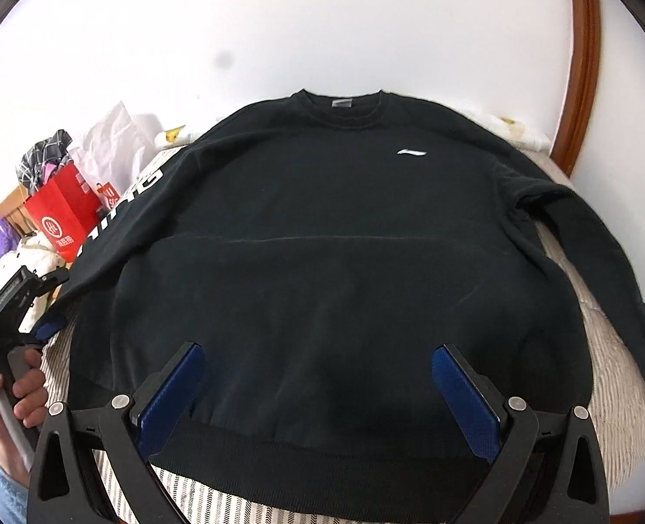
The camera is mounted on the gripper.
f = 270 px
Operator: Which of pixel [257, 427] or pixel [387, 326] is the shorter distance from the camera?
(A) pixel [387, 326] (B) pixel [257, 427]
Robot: (B)
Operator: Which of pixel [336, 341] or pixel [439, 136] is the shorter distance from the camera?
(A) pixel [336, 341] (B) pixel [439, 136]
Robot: (A)
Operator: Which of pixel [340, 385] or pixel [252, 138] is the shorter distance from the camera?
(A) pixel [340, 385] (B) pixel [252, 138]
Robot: (A)
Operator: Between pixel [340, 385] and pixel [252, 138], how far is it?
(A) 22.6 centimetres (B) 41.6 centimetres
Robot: (B)
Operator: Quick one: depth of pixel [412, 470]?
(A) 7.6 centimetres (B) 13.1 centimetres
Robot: (B)
